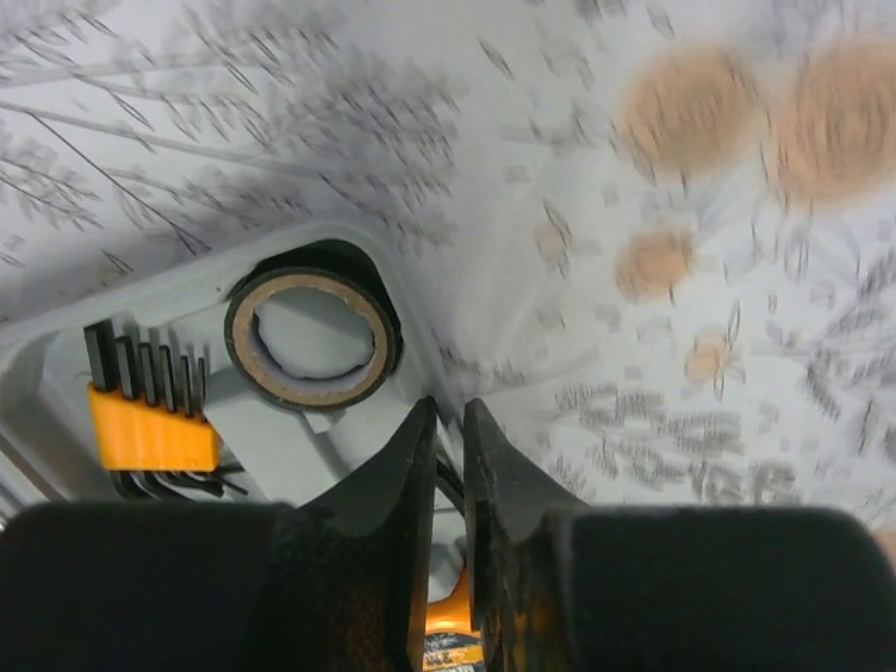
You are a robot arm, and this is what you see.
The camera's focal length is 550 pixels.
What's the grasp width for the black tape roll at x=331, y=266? I'd put it at 4.3 centimeters.
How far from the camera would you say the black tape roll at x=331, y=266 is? It's 13.5 centimeters away.
